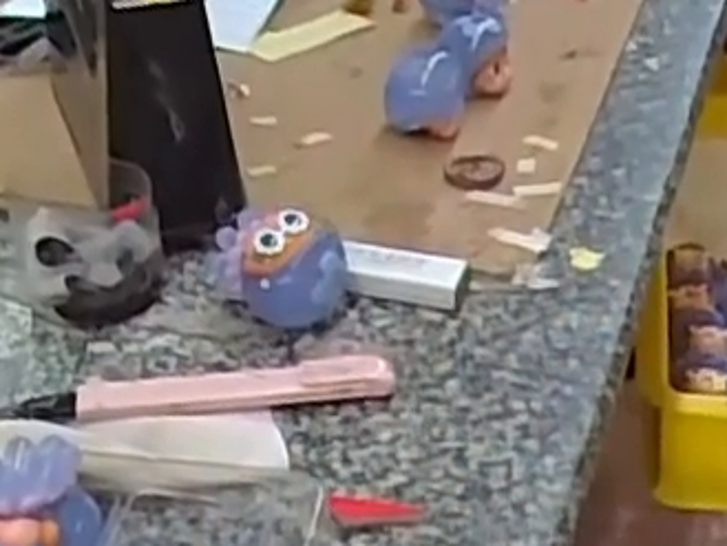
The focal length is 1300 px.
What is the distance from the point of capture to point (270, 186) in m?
0.61

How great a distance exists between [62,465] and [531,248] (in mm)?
244

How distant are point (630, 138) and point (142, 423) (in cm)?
30.7

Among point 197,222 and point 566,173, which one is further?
point 566,173

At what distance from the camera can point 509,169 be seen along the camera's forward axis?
61.2cm

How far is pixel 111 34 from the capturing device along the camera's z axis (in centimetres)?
53.0

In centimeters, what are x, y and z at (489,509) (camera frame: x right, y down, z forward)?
(4.2, 7.8, 42.9)

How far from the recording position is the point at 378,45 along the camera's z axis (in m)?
0.74

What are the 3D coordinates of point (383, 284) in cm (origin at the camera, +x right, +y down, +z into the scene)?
(0.8, 0.5, 53.5)

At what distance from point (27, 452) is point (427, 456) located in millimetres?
137

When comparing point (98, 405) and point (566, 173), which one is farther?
point (566, 173)

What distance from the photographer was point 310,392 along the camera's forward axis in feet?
1.56

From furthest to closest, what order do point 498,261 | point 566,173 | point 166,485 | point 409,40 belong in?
point 409,40 > point 566,173 > point 498,261 > point 166,485

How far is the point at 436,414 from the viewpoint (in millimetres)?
471

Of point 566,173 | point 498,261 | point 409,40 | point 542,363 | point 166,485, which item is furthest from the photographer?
point 409,40

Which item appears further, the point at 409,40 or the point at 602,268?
the point at 409,40

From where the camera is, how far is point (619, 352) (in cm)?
49.9

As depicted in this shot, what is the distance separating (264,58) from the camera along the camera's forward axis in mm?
726

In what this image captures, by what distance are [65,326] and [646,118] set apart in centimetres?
32.0

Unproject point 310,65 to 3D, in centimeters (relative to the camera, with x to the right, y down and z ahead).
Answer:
(-2.9, -11.4, 72.3)

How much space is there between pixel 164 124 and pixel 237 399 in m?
0.13

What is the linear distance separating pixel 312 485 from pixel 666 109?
1.125ft

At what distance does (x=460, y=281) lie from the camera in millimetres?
525
